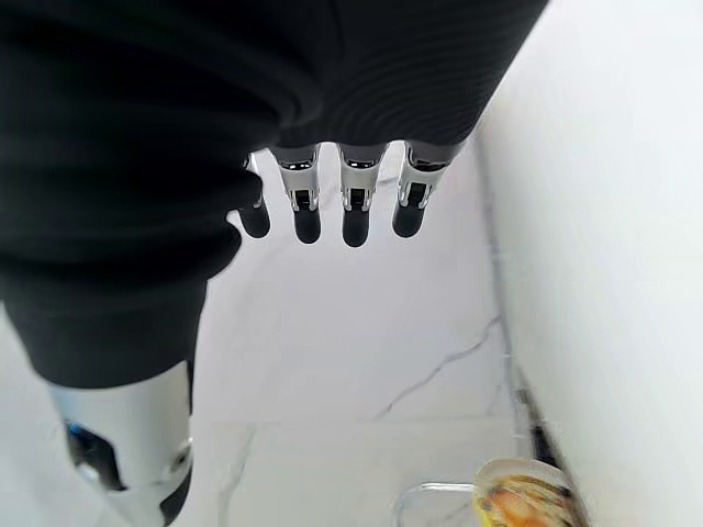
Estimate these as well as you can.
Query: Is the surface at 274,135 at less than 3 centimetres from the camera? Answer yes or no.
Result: no
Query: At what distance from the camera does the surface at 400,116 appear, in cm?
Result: 7.8
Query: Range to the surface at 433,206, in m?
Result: 0.697
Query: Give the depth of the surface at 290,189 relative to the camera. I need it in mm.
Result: 163
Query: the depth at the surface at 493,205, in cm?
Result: 66.6
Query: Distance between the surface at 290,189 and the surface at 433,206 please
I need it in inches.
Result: 23.1
